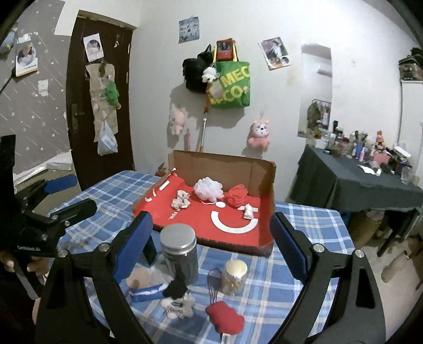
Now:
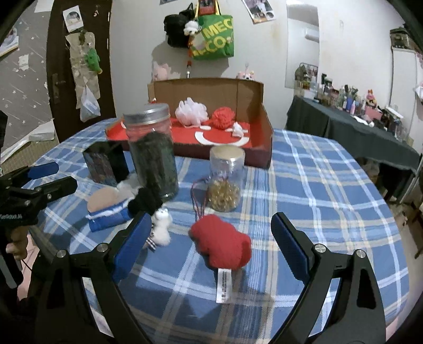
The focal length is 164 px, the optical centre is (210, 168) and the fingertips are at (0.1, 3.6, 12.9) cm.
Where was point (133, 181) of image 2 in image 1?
[162, 267]
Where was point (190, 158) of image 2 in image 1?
[207, 247]
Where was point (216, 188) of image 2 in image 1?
[226, 281]
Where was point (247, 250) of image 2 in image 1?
[241, 324]
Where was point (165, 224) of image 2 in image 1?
[190, 304]
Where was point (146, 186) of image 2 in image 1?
[175, 277]
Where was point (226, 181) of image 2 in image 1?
[233, 280]
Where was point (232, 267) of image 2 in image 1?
[231, 333]
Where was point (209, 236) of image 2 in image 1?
[219, 315]
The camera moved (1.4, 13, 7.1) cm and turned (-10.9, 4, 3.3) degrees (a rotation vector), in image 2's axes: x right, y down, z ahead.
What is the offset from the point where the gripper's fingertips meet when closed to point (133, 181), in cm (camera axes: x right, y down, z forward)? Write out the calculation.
Match in image 1: (162, 267)
Lens distortion: too large to triangulate
Estimated depth ≈ 22.7 cm
Right of the camera ≈ -11.6 cm
Down from the camera ≈ 1.9 cm
From the fingertips = (right, down, depth) - fingertips = (-11.6, 1.9, 22.7) - (0.1, 3.6, 12.9) = (-11.7, -1.7, 9.8) cm
Between the fingers? no
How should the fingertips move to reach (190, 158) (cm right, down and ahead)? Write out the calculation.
Match in image 1: (207, 247)
Lens distortion: too large to triangulate
Estimated depth ≈ 29.5 cm
Right of the camera = (x - centre x) * depth / focal length = (190 - 210) * 29.5 / 164 = -3.6 cm
Down from the camera = (y - centre y) * depth / focal length = (158 - 168) * 29.5 / 164 = -1.8 cm
From the fingertips = (right, down, depth) - fingertips = (-3.6, -1.8, 29.5) - (0.1, 3.6, 12.9) = (-3.7, -5.4, 16.6) cm
Between the fingers? no
